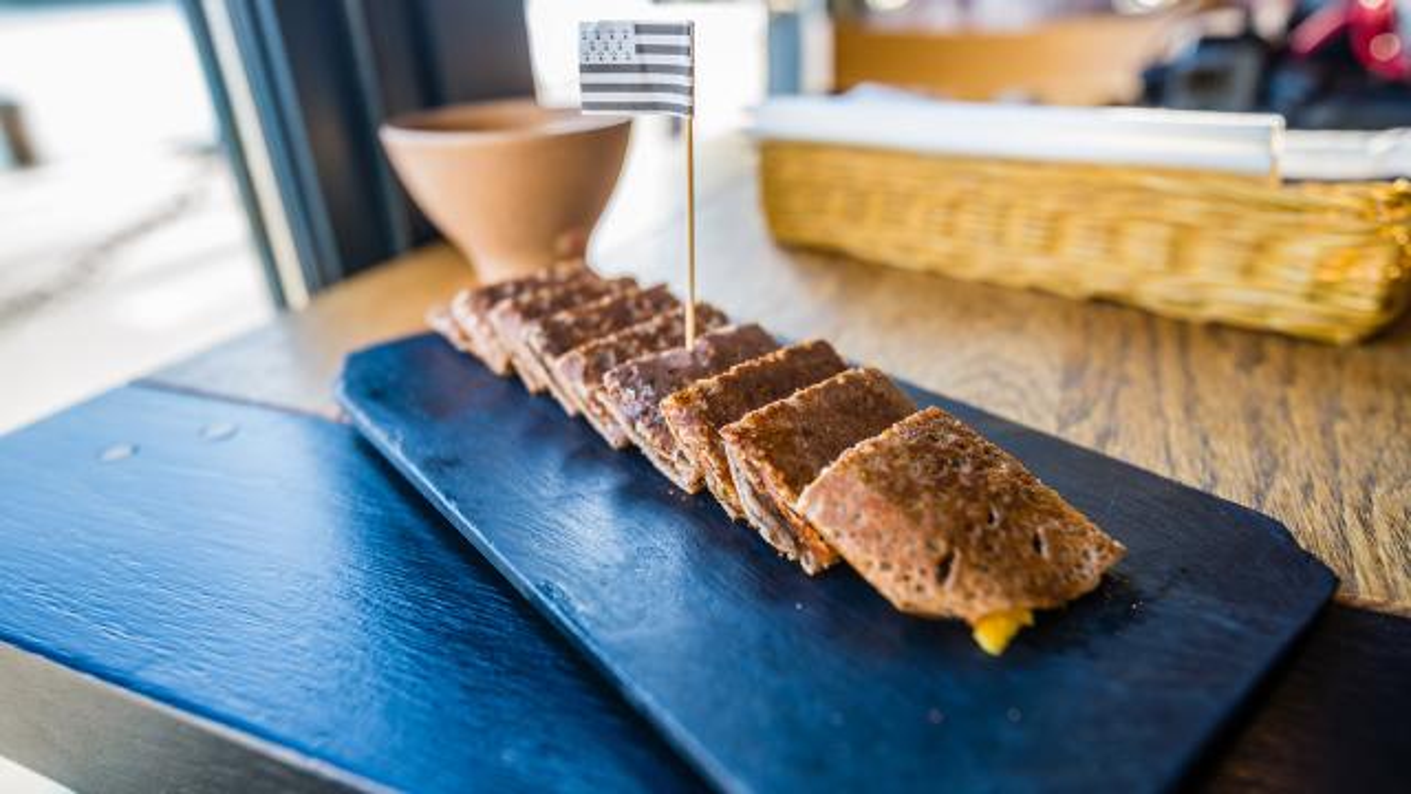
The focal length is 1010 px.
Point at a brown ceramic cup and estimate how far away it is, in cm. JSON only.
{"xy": [510, 177], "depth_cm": 37.2}
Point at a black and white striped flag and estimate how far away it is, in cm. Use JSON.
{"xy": [638, 67], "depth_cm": 27.7}
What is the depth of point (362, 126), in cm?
50.2
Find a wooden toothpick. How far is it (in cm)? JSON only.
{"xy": [691, 232], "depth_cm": 29.7}
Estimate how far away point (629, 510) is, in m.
0.254
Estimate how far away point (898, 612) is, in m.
0.216
